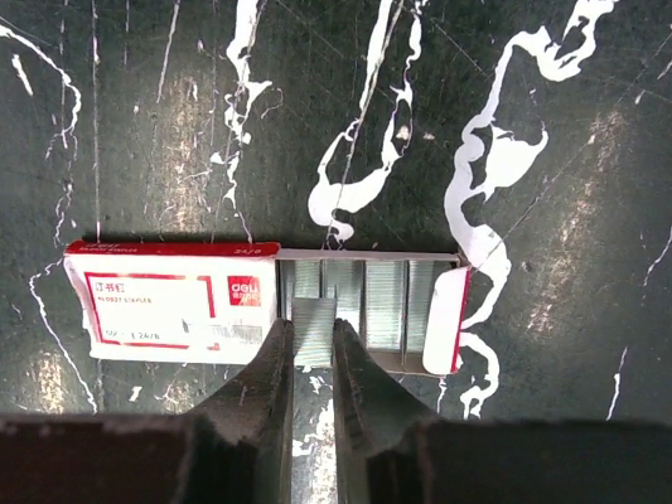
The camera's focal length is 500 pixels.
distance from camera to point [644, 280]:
15.1 cm
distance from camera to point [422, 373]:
16.2 cm
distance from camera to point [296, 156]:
14.5 cm
